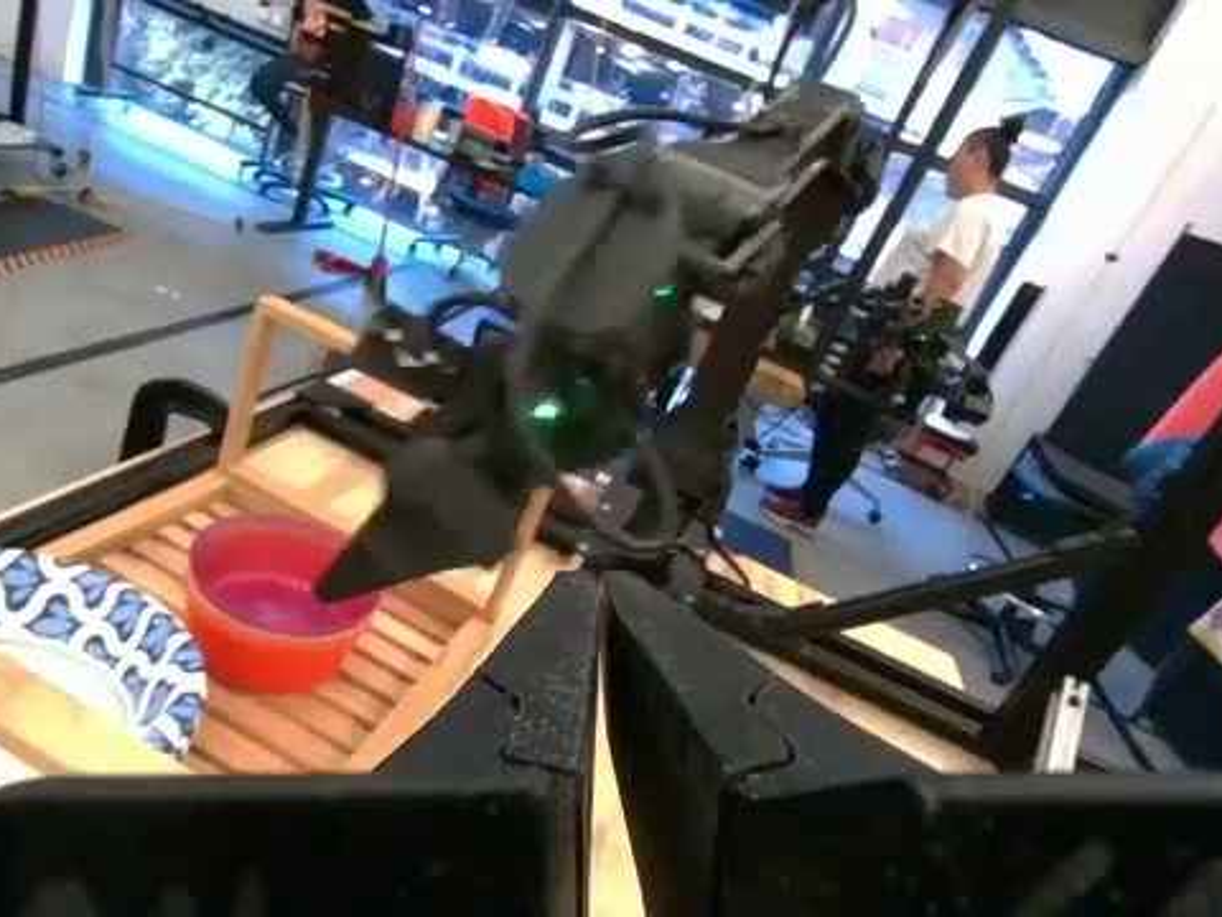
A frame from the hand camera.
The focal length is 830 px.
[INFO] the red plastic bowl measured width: 11.3 cm
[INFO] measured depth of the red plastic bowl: 47.3 cm
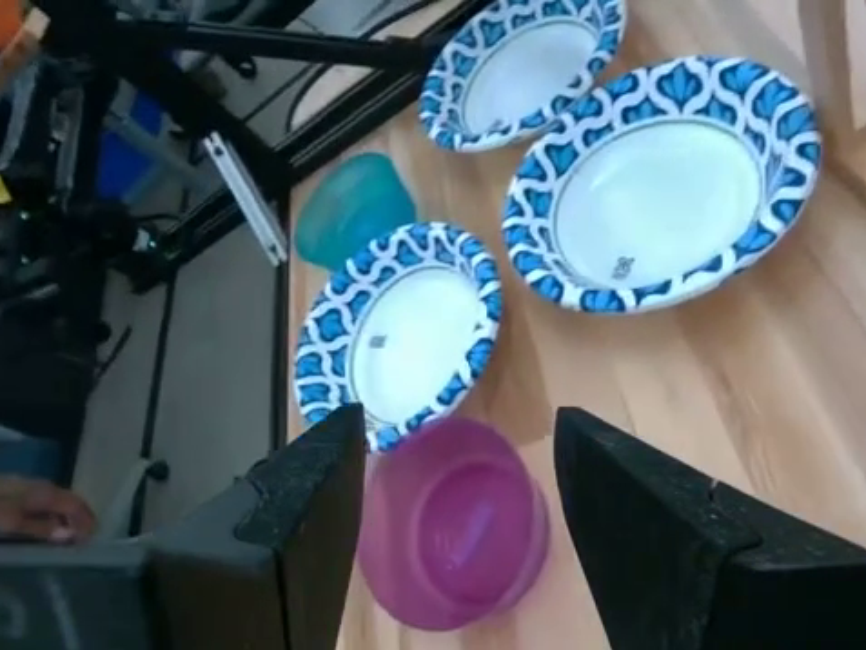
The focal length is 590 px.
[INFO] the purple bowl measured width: 11.2 cm
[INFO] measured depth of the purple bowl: 36.6 cm
